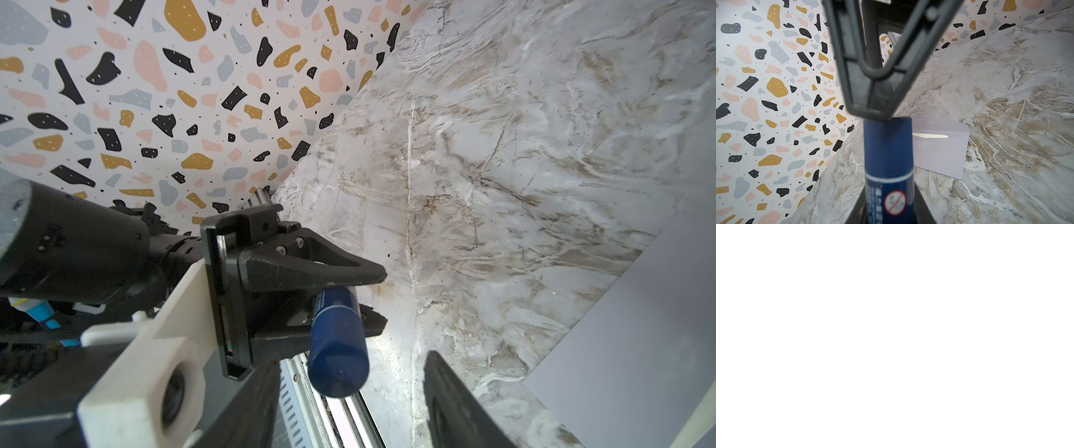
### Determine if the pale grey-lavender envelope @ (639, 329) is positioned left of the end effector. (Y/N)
N

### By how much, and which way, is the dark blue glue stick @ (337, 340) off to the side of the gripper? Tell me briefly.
About 0.5 cm to the left.

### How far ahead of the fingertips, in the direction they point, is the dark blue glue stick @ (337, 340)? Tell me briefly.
0.9 cm or so.

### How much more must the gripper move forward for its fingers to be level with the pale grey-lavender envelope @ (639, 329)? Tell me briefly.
10.3 cm along the approach axis.

